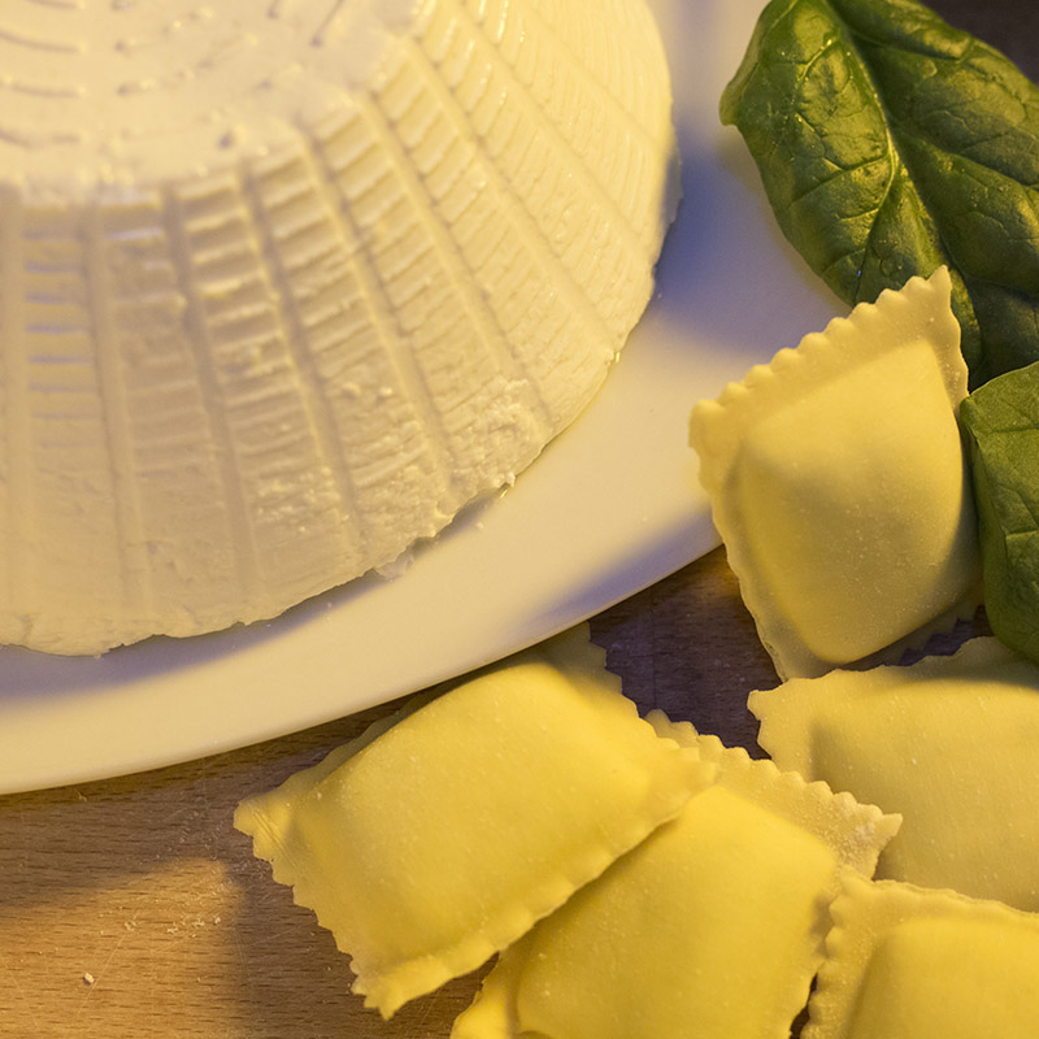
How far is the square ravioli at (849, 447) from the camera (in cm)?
35.5
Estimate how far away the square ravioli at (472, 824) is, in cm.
34.4
